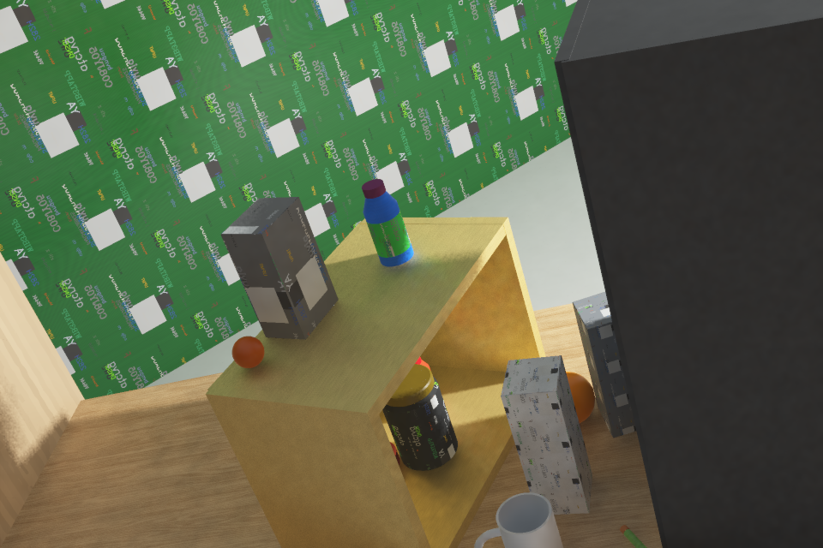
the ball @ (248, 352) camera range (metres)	1.22
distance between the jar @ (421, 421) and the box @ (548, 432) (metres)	0.21
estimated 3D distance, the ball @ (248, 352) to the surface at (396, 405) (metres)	0.23
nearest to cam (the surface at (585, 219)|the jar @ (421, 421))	jar @ (421, 421)
